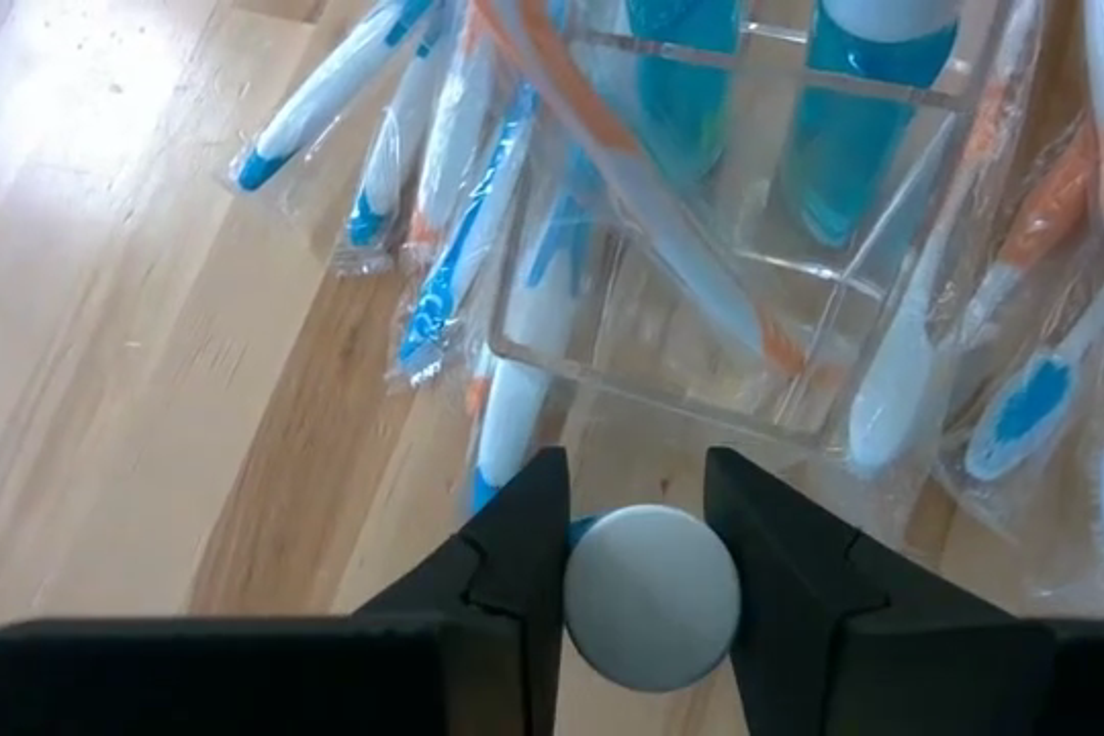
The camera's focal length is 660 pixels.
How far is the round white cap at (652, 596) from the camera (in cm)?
7.8
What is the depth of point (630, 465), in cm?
17.8
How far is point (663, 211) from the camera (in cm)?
12.8
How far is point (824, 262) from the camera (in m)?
0.17
